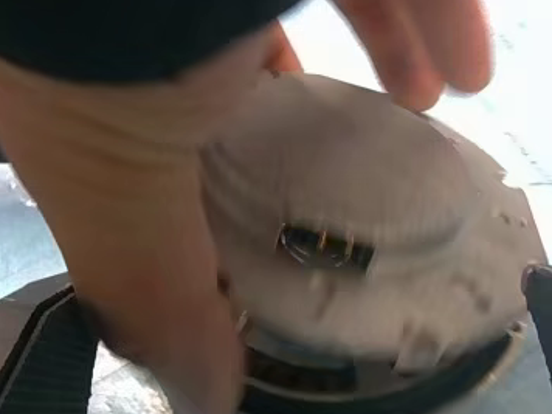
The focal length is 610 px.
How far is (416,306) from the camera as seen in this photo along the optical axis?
0.313ft

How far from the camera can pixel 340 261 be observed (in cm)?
9.7

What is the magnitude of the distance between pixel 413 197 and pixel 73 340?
0.183 feet

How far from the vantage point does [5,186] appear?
0.18 metres

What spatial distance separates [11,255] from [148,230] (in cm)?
11.3

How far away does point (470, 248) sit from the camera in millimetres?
101

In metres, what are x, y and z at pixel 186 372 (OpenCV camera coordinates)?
(-0.013, 0.024, 0.088)

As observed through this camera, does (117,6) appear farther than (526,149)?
No

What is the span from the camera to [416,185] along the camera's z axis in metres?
0.10

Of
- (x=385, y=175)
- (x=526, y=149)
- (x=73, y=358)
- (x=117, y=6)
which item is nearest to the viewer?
(x=117, y=6)

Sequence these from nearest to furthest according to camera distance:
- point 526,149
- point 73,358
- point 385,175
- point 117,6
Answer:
point 117,6 < point 73,358 < point 385,175 < point 526,149

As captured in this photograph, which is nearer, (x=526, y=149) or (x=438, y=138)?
(x=438, y=138)

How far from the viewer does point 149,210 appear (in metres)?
0.07

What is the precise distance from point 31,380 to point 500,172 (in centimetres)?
11.3

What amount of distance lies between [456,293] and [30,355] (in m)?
0.06

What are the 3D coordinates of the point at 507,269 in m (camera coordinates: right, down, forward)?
(0.039, 0.010, 0.103)

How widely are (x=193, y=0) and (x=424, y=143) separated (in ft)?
0.19

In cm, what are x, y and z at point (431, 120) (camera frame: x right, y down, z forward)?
(3.7, -2.1, 14.9)

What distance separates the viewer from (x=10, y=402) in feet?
0.21

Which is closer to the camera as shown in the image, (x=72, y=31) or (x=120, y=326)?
(x=72, y=31)

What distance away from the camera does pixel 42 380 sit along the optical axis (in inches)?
2.81

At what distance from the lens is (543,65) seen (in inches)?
8.63

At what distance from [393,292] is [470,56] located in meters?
0.07
